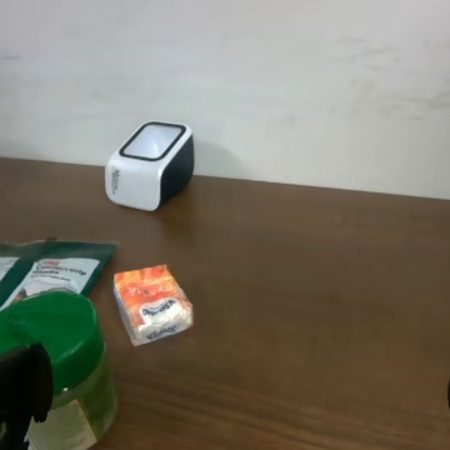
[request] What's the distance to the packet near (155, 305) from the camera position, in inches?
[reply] 13.3
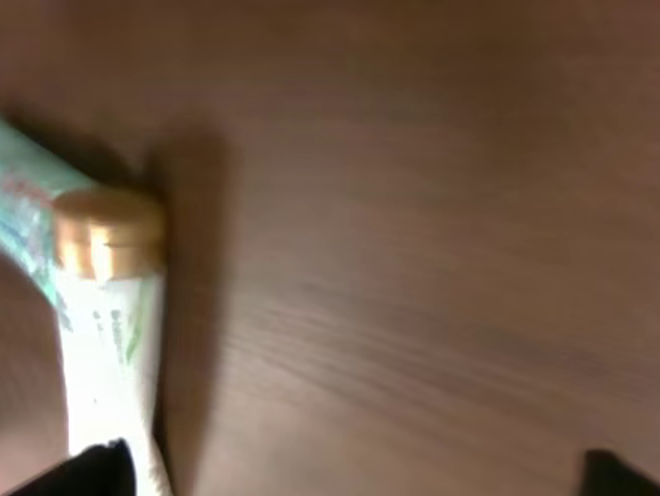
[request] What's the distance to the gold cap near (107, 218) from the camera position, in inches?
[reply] 8.9
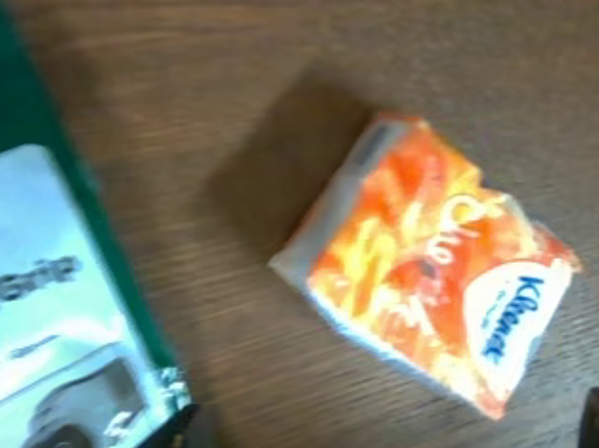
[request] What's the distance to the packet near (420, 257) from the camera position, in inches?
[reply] 6.1
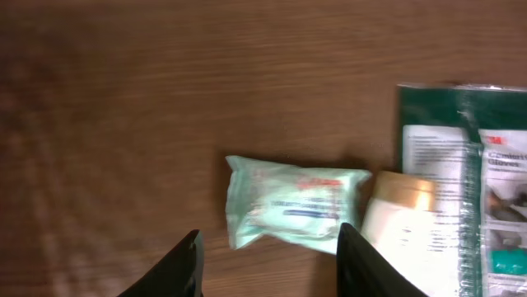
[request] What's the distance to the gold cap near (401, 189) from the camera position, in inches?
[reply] 8.7
